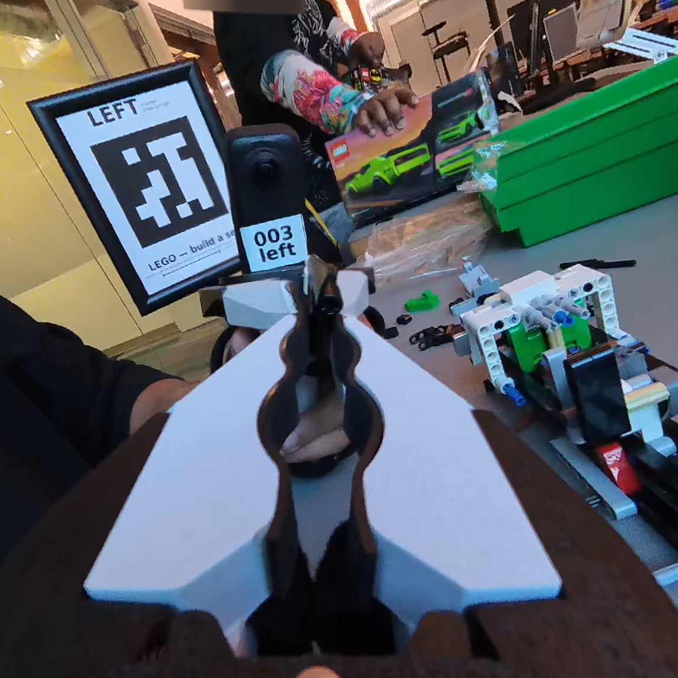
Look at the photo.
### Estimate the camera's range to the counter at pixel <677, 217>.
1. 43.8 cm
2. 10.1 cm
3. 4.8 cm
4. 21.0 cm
1. 43.8 cm

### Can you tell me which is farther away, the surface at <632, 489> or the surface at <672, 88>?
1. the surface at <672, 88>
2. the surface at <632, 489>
1. the surface at <672, 88>

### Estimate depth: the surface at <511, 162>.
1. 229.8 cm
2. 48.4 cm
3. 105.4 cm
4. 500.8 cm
2. 48.4 cm

